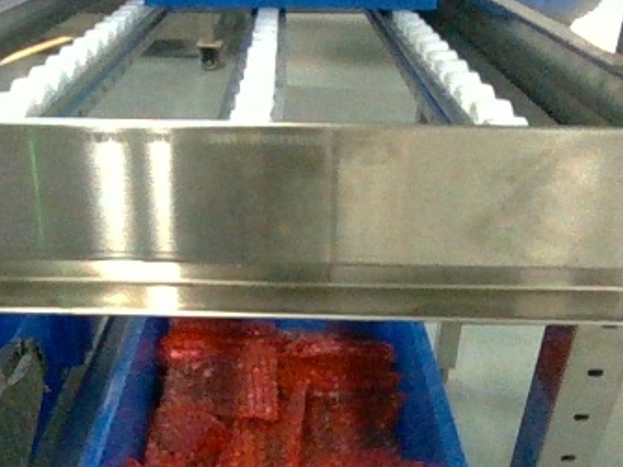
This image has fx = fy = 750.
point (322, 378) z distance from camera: 93 centimetres
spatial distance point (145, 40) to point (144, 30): 1 centimetre
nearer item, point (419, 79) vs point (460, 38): point (419, 79)
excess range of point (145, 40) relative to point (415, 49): 10 centimetres
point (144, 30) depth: 76 centimetres
